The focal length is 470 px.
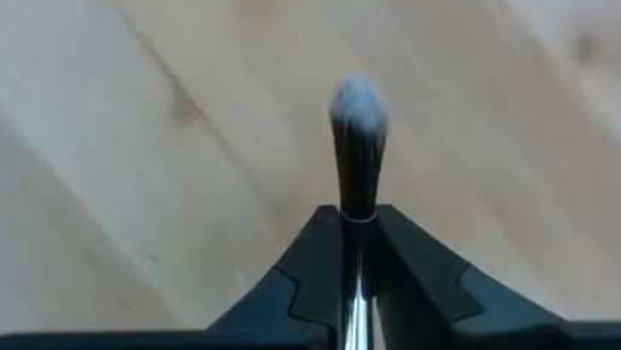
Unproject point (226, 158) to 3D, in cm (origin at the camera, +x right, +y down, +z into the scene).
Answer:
(-2.4, -0.5, 13.8)

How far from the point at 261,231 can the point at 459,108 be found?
0.220 ft

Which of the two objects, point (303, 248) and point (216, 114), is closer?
point (303, 248)

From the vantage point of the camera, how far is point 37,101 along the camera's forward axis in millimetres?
140

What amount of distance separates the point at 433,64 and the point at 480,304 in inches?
3.39

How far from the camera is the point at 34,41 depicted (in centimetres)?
13.8

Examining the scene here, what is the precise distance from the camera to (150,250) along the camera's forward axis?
5.56 inches

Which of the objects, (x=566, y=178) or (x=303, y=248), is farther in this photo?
(x=566, y=178)

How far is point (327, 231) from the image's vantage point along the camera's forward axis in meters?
0.09

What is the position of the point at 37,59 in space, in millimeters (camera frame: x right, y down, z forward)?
(-81, -34, 139)

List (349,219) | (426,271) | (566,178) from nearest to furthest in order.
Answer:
(426,271) → (349,219) → (566,178)

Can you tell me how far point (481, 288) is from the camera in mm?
68

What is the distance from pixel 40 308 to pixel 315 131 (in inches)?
3.83

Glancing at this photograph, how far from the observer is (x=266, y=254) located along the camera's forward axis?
5.50 inches

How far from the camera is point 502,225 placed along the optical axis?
5.35 inches

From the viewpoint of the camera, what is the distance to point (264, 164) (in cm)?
13.8

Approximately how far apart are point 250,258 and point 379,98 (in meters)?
0.06

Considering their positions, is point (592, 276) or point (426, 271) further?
point (592, 276)

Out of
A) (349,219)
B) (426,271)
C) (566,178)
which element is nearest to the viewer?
(426,271)

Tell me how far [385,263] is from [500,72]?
7.6cm

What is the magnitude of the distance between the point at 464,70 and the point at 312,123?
0.151ft

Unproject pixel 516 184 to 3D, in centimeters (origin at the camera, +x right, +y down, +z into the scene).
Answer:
(5.9, 0.3, 13.5)

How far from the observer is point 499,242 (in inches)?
5.37
